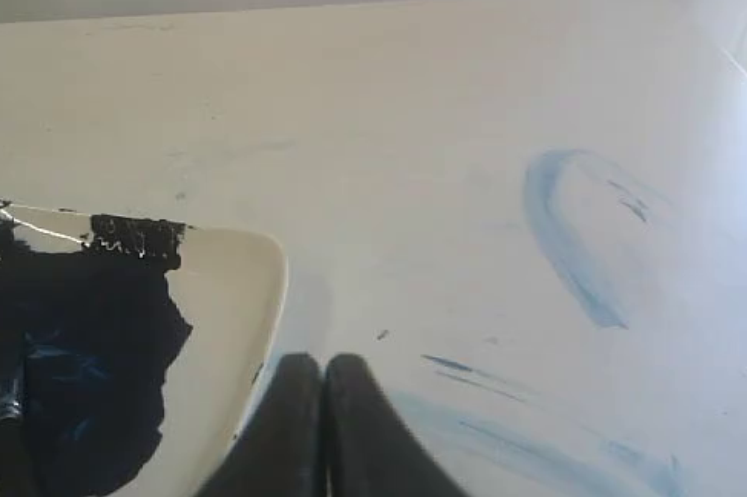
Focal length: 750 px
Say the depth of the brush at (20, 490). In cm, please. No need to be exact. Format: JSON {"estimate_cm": 29}
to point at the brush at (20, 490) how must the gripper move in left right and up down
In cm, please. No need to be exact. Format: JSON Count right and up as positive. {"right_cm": -11, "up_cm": -13}
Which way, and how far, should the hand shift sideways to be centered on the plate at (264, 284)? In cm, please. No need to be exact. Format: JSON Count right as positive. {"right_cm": -2}
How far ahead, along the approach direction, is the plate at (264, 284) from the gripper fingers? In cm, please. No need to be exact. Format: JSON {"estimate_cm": 22}
